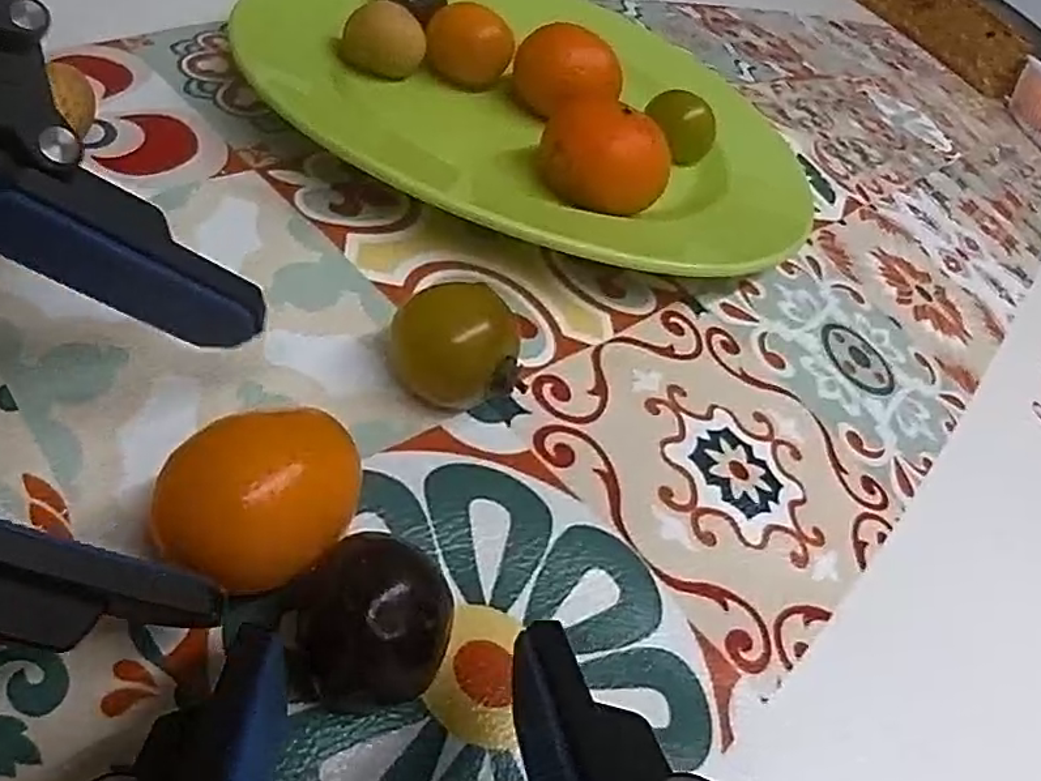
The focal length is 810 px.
1. Need depth of the green round fruit at (455, 341) from the camera. (in inches)
6.5 in
2. Does the green round fruit at (455, 341) surpass 0.5 in in width? True or false?
true
3. Check which of the lime-green round plate and the dark fruit at (376, 615) is farther from the camera.
the lime-green round plate
